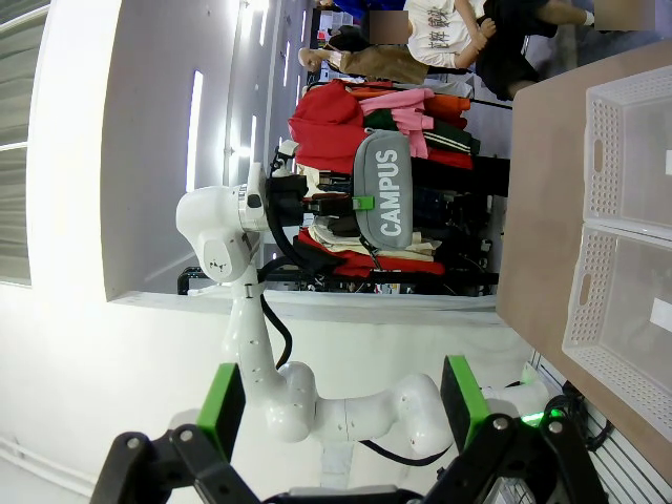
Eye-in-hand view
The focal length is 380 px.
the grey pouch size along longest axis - 8.1 inches
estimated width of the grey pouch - 4.0 inches
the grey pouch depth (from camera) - 24.9 inches
